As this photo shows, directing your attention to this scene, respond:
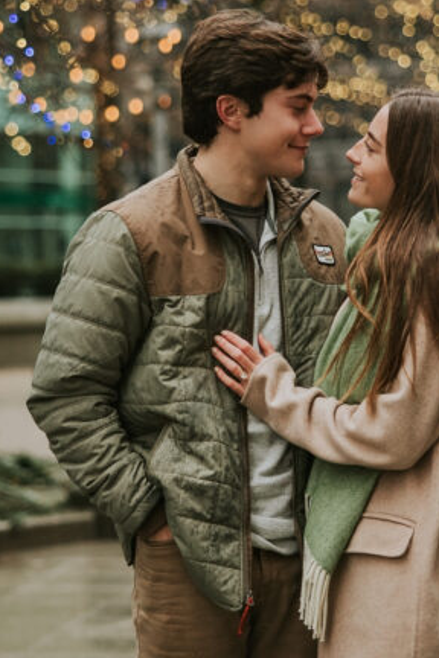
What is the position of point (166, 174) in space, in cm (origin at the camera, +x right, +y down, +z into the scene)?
(-10, -30, 383)

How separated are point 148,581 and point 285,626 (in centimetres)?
27

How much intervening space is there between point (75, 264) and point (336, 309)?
0.51m

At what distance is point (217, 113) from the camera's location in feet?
12.1

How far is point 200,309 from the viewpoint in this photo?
3.63m

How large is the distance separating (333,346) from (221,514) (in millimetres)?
361

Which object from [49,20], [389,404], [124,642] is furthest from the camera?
[49,20]

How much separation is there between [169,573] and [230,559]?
133mm

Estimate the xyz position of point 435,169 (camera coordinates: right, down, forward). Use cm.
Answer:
(38, -28, 347)

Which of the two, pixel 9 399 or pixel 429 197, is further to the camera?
pixel 9 399

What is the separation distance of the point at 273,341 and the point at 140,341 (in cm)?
25

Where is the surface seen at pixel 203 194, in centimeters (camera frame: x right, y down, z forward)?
(-3, -25, 369)

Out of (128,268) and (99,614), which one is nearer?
(128,268)

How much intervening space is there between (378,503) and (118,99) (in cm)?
2014

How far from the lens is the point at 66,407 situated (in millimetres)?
3594

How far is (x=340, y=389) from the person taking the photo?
11.6ft

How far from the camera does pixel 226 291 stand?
12.0 ft

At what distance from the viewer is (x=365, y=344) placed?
353 centimetres

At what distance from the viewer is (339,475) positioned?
11.6 feet

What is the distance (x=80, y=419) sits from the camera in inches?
141

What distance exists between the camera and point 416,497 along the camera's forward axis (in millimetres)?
3482

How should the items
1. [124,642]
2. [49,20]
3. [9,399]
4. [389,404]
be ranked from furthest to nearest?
[9,399]
[49,20]
[124,642]
[389,404]

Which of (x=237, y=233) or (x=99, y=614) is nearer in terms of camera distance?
(x=237, y=233)
